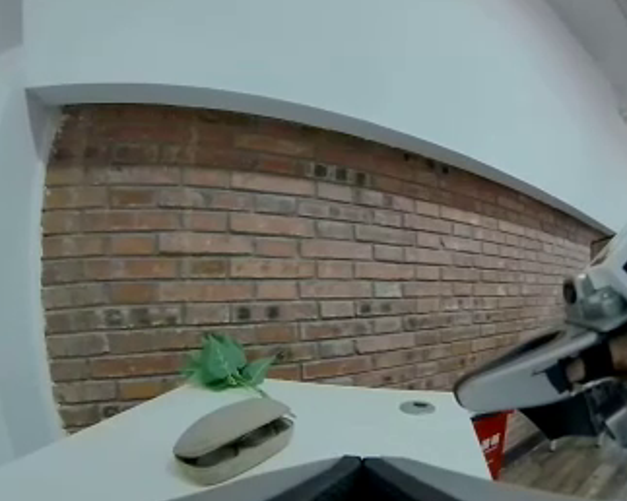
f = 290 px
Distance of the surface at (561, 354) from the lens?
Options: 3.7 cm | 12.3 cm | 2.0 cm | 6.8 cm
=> 12.3 cm
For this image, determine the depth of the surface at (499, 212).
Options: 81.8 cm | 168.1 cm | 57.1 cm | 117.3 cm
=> 117.3 cm
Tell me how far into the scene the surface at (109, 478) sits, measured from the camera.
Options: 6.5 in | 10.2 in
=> 10.2 in
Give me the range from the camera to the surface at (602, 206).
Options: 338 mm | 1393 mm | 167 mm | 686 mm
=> 1393 mm
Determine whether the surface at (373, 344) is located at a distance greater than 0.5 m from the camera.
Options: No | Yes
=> Yes
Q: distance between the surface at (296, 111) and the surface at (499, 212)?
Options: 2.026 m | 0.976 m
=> 0.976 m
